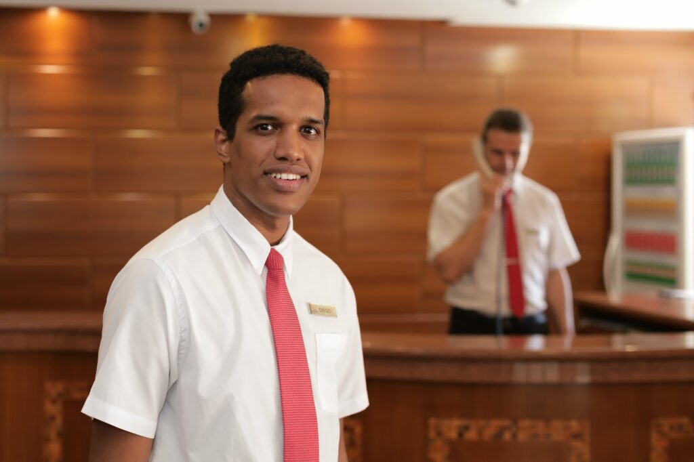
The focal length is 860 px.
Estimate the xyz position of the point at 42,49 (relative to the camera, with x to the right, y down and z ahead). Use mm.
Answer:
(-2082, -1239, 5852)

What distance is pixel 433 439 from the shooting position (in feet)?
8.89

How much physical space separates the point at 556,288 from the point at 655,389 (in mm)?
1082

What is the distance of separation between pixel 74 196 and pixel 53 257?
1.46 feet

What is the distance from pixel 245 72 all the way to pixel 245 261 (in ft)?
1.00

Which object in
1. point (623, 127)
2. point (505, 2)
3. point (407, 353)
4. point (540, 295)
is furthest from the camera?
point (623, 127)

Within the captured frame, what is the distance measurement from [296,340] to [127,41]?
4993mm

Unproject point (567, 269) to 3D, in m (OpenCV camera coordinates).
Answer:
(1.65, 0.29, 6.39)

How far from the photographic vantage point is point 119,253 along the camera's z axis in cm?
598

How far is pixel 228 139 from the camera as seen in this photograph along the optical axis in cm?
139

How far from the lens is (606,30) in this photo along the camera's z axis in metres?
6.37

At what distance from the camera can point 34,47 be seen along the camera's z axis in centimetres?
584

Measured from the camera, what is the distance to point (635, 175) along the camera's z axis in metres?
6.11

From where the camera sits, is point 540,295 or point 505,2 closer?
point 540,295

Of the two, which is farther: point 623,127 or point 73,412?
point 623,127

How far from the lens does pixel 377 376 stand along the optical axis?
272 centimetres

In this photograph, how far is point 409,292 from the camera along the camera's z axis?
6262 mm

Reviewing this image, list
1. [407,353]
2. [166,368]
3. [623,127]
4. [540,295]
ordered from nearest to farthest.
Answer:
[166,368] → [407,353] → [540,295] → [623,127]

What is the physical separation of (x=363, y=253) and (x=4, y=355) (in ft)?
11.0

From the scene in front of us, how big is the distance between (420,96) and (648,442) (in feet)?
12.7

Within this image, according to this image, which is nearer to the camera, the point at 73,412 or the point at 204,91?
the point at 73,412

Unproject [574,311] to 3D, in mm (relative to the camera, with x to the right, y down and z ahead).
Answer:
(1200, 428, 4520)

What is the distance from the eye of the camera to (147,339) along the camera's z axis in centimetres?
123
